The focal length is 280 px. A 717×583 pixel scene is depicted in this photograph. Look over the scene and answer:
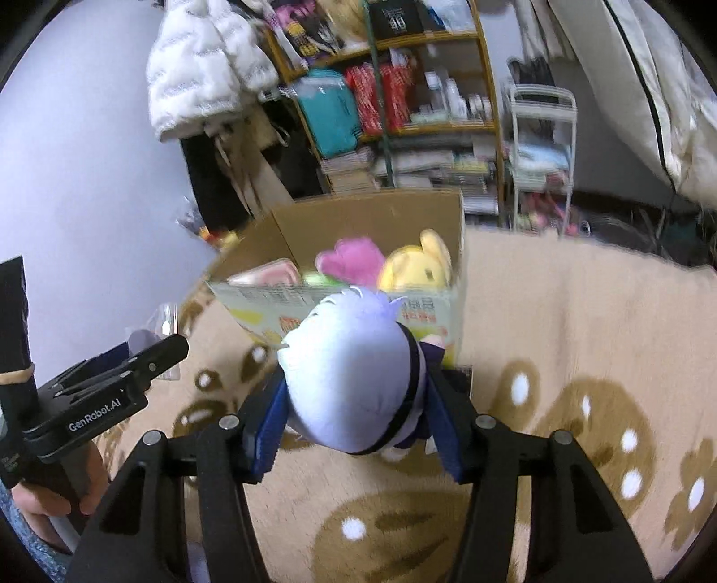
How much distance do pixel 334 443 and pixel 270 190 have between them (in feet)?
3.687

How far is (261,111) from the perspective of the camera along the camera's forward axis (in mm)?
862

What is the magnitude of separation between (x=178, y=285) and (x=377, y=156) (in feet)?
3.488

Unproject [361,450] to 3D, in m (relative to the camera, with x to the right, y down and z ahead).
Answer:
(0.002, 0.062, 0.099)

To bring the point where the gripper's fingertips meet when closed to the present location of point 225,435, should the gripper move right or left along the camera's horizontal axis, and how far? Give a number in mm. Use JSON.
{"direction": "left", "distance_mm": 40}

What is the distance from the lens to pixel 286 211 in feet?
1.110

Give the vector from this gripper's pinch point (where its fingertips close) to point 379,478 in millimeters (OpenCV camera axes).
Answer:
(18, 117, 69)

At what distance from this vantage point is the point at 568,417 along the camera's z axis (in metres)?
0.172

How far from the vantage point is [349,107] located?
0.780 m

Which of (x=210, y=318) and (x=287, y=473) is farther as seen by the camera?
(x=210, y=318)

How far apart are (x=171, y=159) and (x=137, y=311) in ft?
2.320

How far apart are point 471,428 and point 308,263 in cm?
35.2

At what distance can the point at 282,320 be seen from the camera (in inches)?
10.11

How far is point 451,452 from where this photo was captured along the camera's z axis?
7.0 centimetres

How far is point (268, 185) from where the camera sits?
3.362 feet

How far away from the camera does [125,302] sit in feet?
2.923

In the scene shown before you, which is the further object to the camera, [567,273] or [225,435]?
[567,273]

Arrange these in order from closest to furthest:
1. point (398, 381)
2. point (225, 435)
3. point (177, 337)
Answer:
point (225, 435), point (398, 381), point (177, 337)

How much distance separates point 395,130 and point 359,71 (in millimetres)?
249

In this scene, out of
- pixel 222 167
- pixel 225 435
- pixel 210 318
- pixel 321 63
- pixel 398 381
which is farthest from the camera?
pixel 222 167

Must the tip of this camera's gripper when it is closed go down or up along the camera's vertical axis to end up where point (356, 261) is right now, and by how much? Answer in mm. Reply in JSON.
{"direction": "up", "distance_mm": 76}

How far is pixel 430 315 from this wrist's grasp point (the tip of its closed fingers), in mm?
80

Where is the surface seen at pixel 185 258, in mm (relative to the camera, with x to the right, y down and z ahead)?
(-821, -184, 1132)

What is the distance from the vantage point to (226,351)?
34.2 centimetres

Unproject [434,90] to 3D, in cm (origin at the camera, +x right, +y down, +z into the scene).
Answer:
(26.8, -71.6, 73.2)

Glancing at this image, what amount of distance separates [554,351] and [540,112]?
0.650 metres
